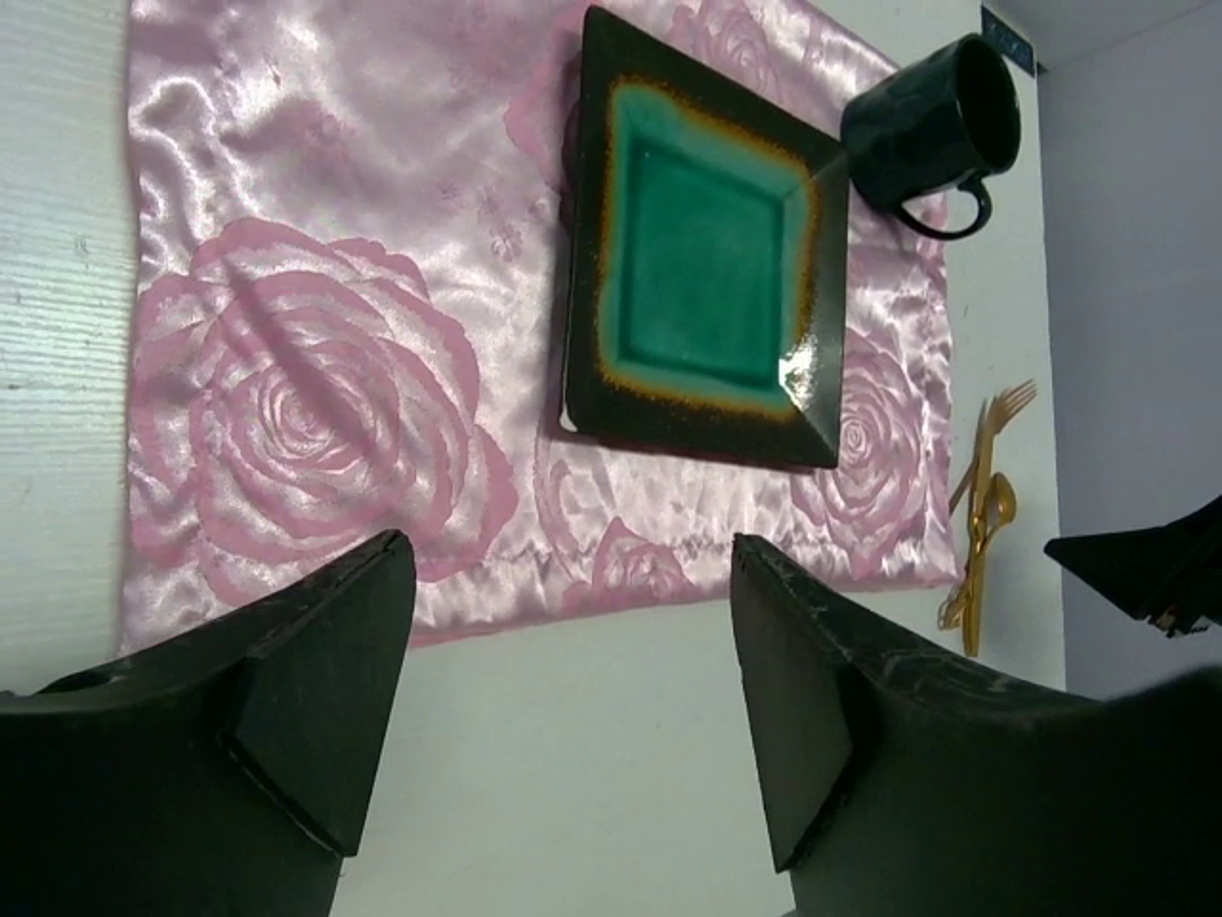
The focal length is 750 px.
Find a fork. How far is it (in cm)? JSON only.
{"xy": [1003, 409], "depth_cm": 64.7}
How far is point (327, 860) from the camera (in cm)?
10.3
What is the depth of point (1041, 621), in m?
0.681
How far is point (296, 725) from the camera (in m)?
0.093
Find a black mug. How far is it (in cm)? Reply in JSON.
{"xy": [936, 128], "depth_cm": 46.5}
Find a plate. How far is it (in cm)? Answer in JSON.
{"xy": [711, 218], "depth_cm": 42.3}
